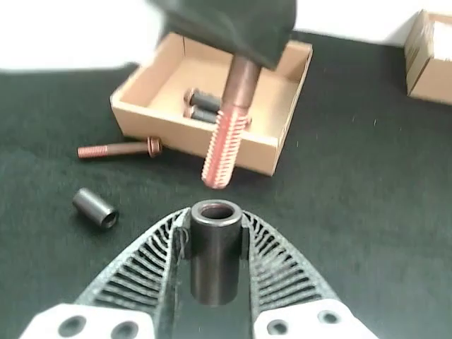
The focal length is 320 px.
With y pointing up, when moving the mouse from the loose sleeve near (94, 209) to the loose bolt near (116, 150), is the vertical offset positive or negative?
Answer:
positive
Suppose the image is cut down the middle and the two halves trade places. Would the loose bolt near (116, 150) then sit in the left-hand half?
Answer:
no
